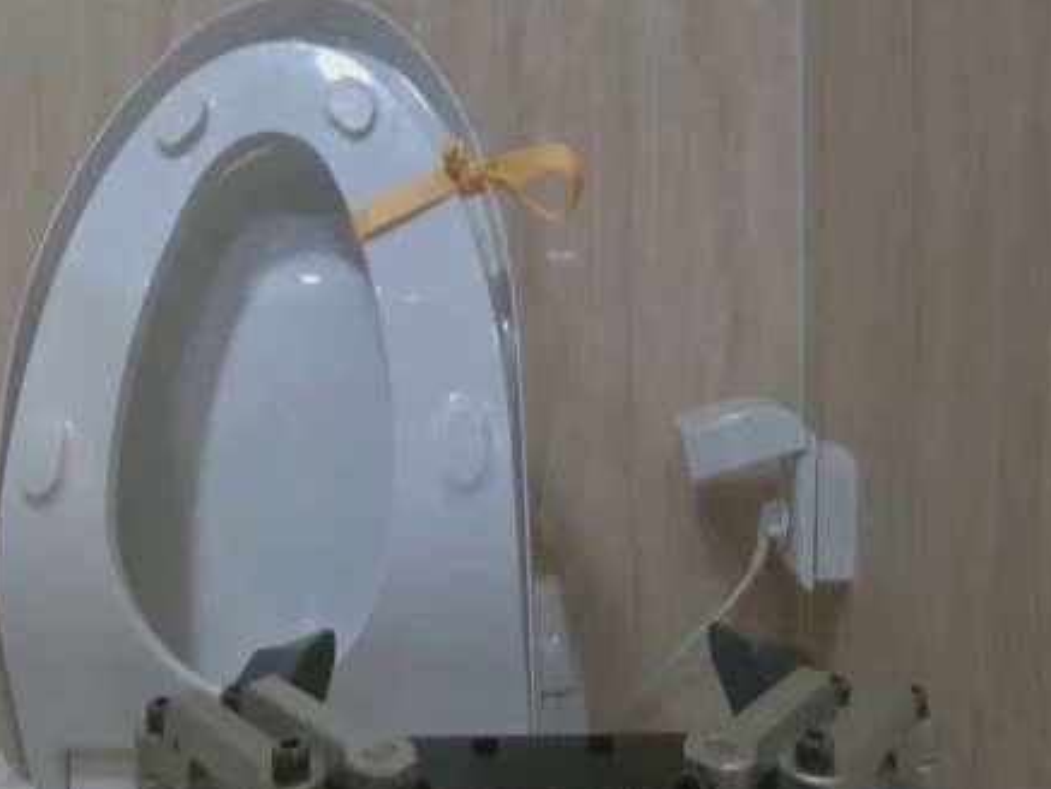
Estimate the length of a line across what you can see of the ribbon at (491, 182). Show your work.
Physical size ≈ 14.2 cm
Endpoints: (385, 193), (583, 173)
Size in pixels = √((583 - 385)² + (193 - 173)²) = 199 px
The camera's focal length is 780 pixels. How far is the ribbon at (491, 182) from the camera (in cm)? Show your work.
Distance = focal length · physical size / size in pixels = 780 · 14.2 / 199 = 55.7 cm
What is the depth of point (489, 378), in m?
0.52
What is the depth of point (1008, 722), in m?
0.45
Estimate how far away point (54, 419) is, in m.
0.55
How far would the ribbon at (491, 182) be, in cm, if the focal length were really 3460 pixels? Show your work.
Distance = focal length · physical size / size in pixels = 3460 · 14.2 / 199 = 246.9 cm
